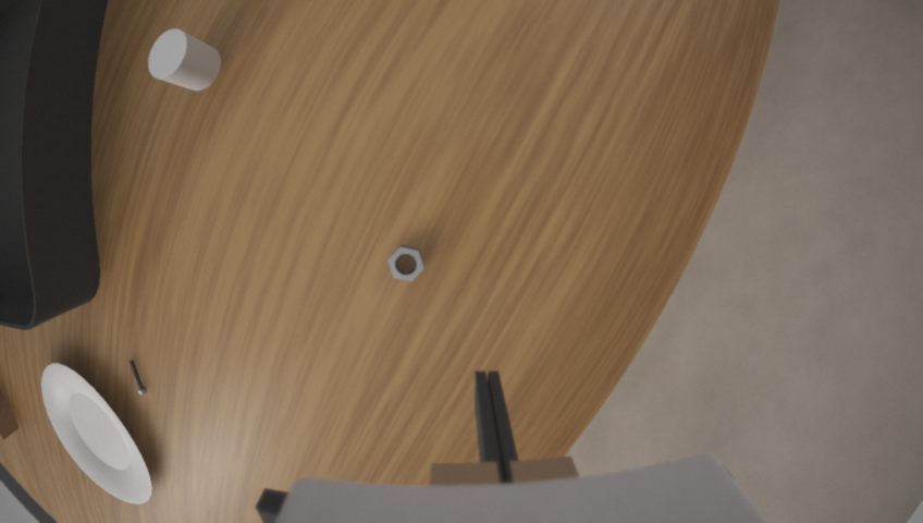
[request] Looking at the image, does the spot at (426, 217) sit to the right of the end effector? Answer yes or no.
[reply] No.
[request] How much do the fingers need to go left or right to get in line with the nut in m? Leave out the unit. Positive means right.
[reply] -0.034
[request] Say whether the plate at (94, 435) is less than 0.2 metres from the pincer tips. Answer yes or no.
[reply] No.
